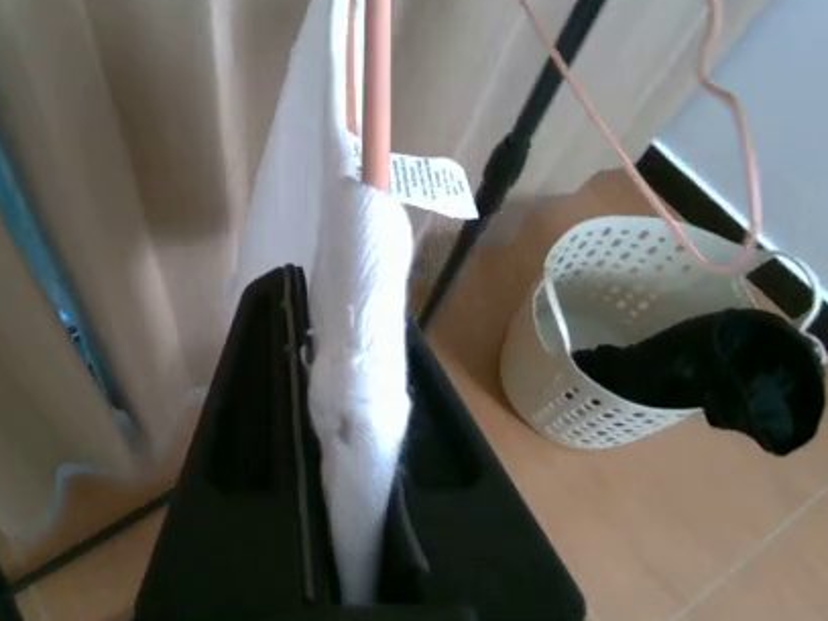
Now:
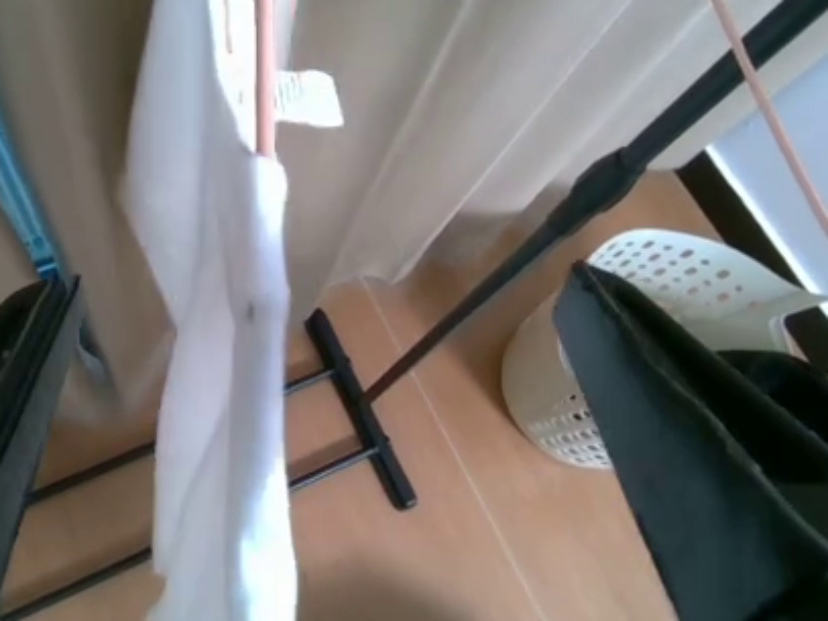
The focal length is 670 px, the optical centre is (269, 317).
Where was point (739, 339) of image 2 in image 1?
[713, 302]
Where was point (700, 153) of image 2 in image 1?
[649, 147]
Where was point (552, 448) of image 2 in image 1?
[557, 434]
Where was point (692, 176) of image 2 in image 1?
[647, 168]
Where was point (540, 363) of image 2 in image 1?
[527, 353]
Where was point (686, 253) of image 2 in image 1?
[643, 234]
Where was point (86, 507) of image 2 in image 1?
[131, 552]
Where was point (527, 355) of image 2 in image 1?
[517, 350]
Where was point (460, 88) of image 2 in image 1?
[399, 118]
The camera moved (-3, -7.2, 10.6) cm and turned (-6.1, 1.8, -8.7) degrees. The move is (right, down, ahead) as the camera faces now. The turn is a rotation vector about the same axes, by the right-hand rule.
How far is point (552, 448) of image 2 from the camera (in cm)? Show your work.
In image 1: (557, 434)
Lens distortion: small
With the camera's turn undone = (557, 434) rotated by (6.1, -1.8, 8.7) degrees = (513, 400)
Disparity in y = 400 - 448 = -48 px
Pixels from centre = 400 - 317 = 83 px
Depth = (focal length × move down - pixels from centre × move ahead) / disparity = (670 × (-7.2) - 83 × 10.6) / (-48) = (-4824 - 879.8) / (-48) = -5703.8 / (-48) = 118.8 cm
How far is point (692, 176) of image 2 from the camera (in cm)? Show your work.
In image 1: (647, 168)
Lens distortion: small
With the camera's turn undone = (647, 168) rotated by (6.1, -1.8, 8.7) degrees = (652, 153)
Disparity in x = 652 - 692 = -40 px
Pixels from centre = 652 - 269 = 383 px
Depth = (focal length × move right - pixels from centre × move ahead) / disparity = (670 × (-3) - 383 × 10.6) / (-40) = (-2010 - 4059.8) / (-40) = -6069.8 / (-40) = 151.7 cm
